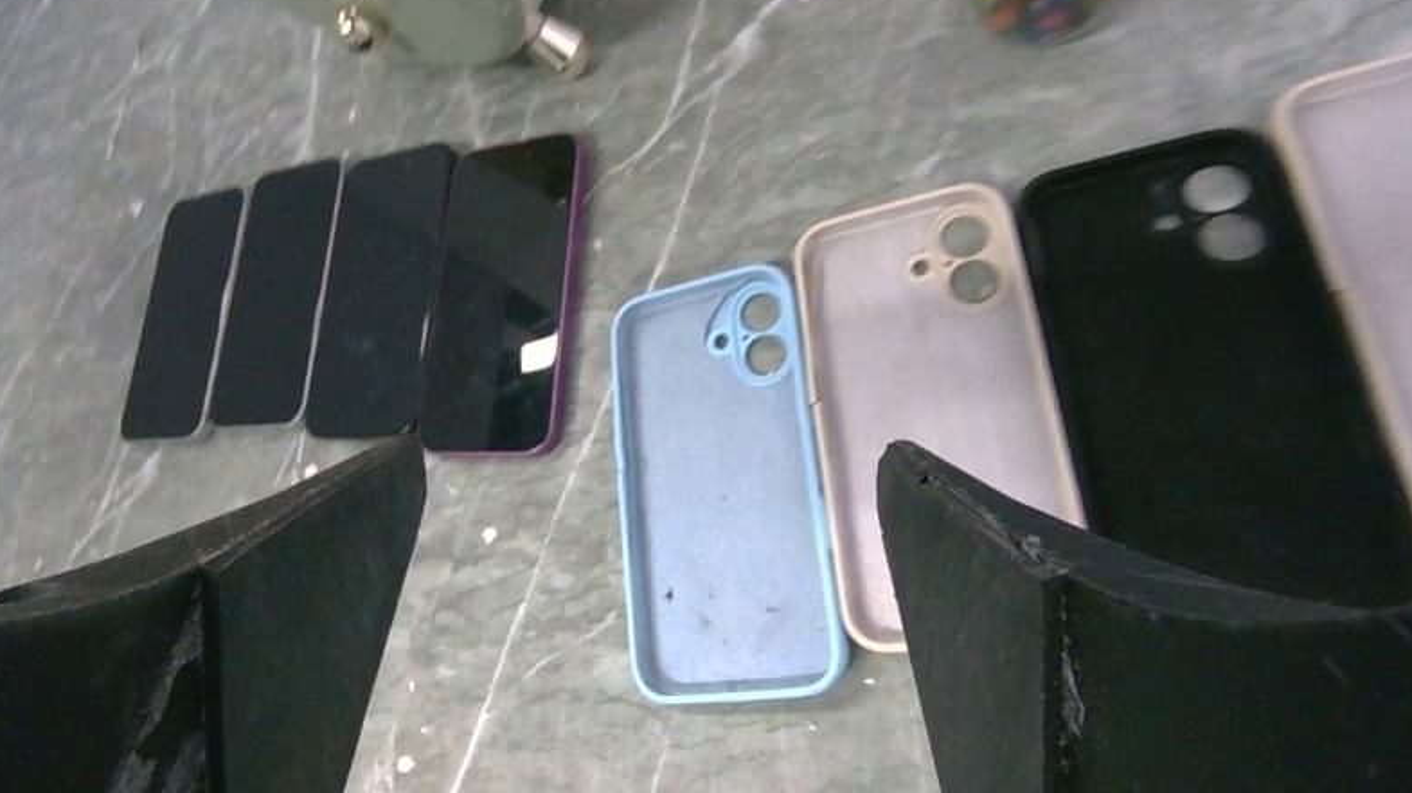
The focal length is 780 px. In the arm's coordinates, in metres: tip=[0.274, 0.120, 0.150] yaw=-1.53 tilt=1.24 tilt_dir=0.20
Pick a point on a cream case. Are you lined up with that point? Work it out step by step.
Cream case: pixel (936, 416)
Spot straight below the gripper: (830, 533)
Gap right in the picture ≈ 0.039 m
Gap up in the picture ≈ 0.037 m
Picture right, in the arm's axes = (cos(yaw), sin(yaw)) = (cos(-1.53), sin(-1.53)) = (0.041, -0.999)
Picture up, in the arm's axes = (-sin(yaw), cos(yaw)) = (0.999, 0.041)
Move = gap right × picture right + gap up × picture up = 0.039 × (0.041, -0.999) + 0.037 × (0.999, 0.041) = (0.039, -0.037) m
New position = tip + move = (0.274, 0.120) + (0.039, -0.037) = (0.313, 0.083) m
Distance to move = √(0.039² + (-0.037)²) = 0.054 m
Lined up (within 0.02 m)? 0.054 ≥ 0.02, so no
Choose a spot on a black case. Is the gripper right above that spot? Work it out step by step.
Black case: pixel (1227, 400)
Spot straight below the gripper: (830, 533)
Gap right in the picture ≈ 0.121 m
Gap up in the picture ≈ 0.033 m
Picture right, in the arm's axes = (cos(yaw), sin(yaw)) = (cos(-1.53), sin(-1.53)) = (0.041, -0.999)
Picture up, in the arm's axes = (-sin(yaw), cos(yaw)) = (0.999, 0.041)
Move = gap right × picture right + gap up × picture up = 0.121 × (0.041, -0.999) + 0.033 × (0.999, 0.041) = (0.038, -0.120) m
New position = tip + move = (0.274, 0.120) + (0.038, -0.120) = (0.312, 0.000) m
Distance to move = √(0.038² + (-0.120)²) = 0.126 m
Lined up (within 0.02 m)? 0.126 ≥ 0.02, so no
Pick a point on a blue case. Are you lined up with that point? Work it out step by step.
Blue case: pixel (731, 479)
Spot straight below the gripper: (830, 533)
Gap right in the picture ≈ -0.036 m
Gap up in the picture ≈ 0.021 m
Picture right, in the arm's axes = (cos(yaw), sin(yaw)) = (cos(-1.53), sin(-1.53)) = (0.041, -0.999)
Picture up, in the arm's axes = (-sin(yaw), cos(yaw)) = (0.999, 0.041)
Move = gap right × picture right + gap up × picture up = -0.036 × (0.041, -0.999) + 0.021 × (0.999, 0.041) = (0.020, 0.037) m
New position = tip + move = (0.274, 0.120) + (0.020, 0.037) = (0.294, 0.157) m
Distance to move = √(0.020² + 0.037²) = 0.042 m
Lined up (within 0.02 m)? 0.042 ≥ 0.02, so no
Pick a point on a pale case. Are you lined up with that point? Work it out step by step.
Pale case: pixel (1369, 200)
Spot straight below the gripper: (830, 533)
Gap right in the picture ≈ 0.168 m
Gap up in the picture ≈ 0.089 m
Picture right, in the arm's axes = (cos(yaw), sin(yaw)) = (cos(-1.53), sin(-1.53)) = (0.041, -0.999)
Picture up, in the arm's axes = (-sin(yaw), cos(yaw)) = (0.999, 0.041)
Move = gap right × picture right + gap up × picture up = 0.168 × (0.041, -0.999) + 0.089 × (0.999, 0.041) = (0.096, -0.164) m
New position = tip + move = (0.274, 0.120) + (0.096, -0.164) = (0.370, -0.044) m
Distance to move = √(0.096² + (-0.164)²) = 0.190 m
Lined up (within 0.02 m)? 0.190 ≥ 0.02, so no
